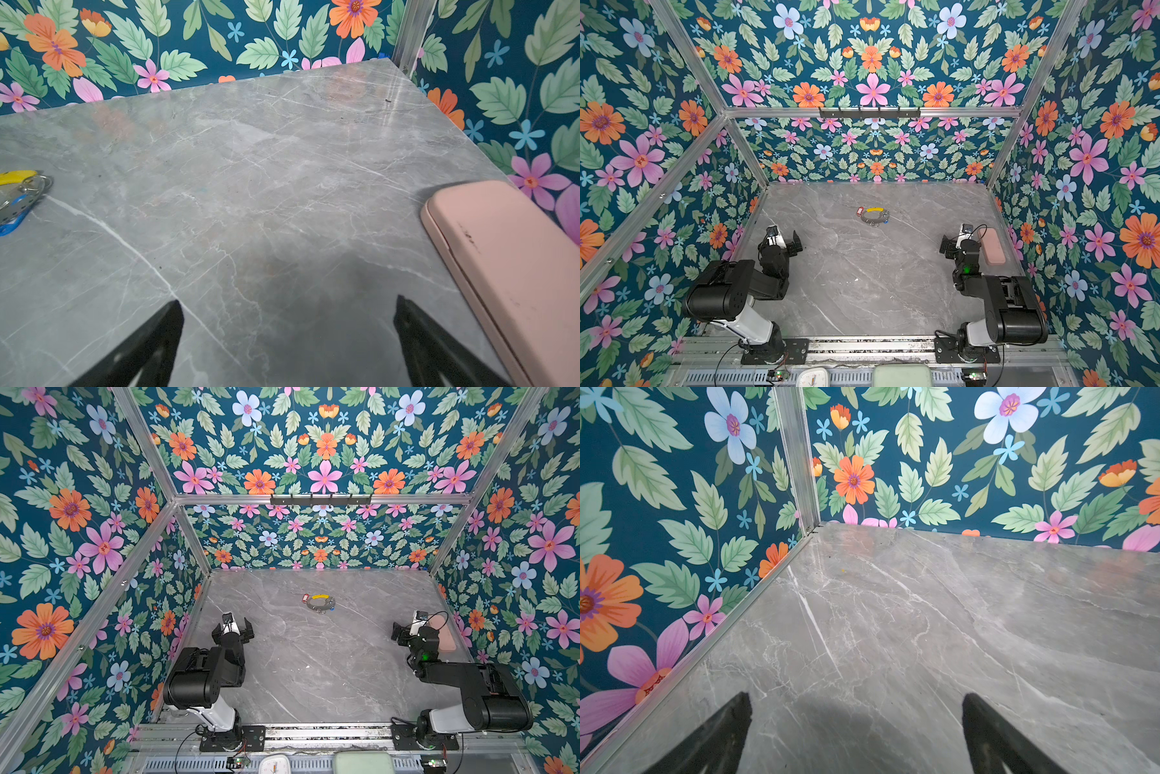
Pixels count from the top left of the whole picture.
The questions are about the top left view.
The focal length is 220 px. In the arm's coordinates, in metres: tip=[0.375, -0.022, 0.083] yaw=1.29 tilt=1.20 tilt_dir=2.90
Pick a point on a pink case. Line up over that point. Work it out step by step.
Pink case: pixel (500, 251)
Spot straight below the gripper: (296, 341)
Offset right in the picture ≈ 0.139 m
Offset up in the picture ≈ 0.041 m
Picture right, in the arm's axes = (cos(yaw), sin(yaw)) = (cos(1.29), sin(1.29)) = (0.277, 0.961)
Picture up, in the arm's axes = (-sin(yaw), cos(yaw)) = (-0.961, 0.277)
Move = offset right × picture right + offset up × picture up = 0.139 × (0.277, 0.961) + 0.041 × (-0.961, 0.277) = (-0.001, 0.145) m
Goal = tip + move = (0.375, -0.022) + (-0.001, 0.145) = (0.374, 0.123) m
Distance to move = √((-0.001)² + 0.145²) = 0.145 m
Lined up already (within 0.02 m)? 0.145 ≥ 0.02, so no
